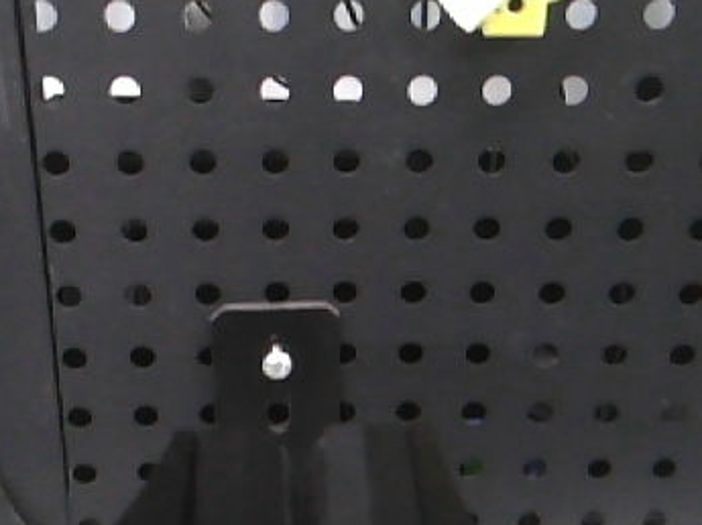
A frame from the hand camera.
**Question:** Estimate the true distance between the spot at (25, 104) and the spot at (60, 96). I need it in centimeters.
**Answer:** 0.8cm

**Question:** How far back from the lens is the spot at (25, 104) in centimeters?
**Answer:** 21.0cm

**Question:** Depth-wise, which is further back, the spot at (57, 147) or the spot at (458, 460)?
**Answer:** The spot at (458, 460)

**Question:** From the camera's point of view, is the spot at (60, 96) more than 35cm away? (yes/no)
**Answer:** No

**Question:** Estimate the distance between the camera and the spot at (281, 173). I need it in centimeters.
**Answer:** 21.9cm

